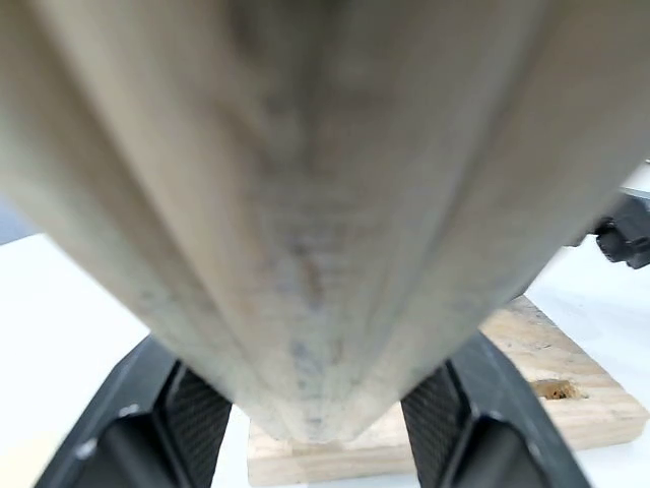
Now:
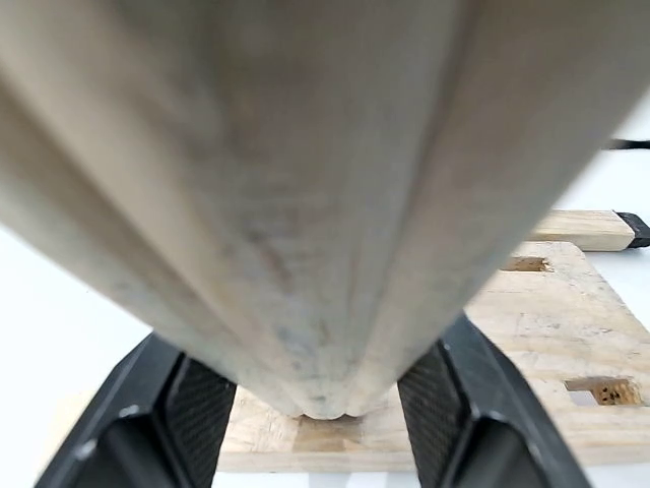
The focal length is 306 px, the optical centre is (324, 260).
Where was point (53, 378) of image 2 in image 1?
out of view
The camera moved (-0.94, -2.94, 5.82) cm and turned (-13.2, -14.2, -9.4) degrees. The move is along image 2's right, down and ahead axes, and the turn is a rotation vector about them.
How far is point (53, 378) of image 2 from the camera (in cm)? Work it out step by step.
Same point in image 1: out of view, so can't triangulate
Depth ≈ 16.5 cm
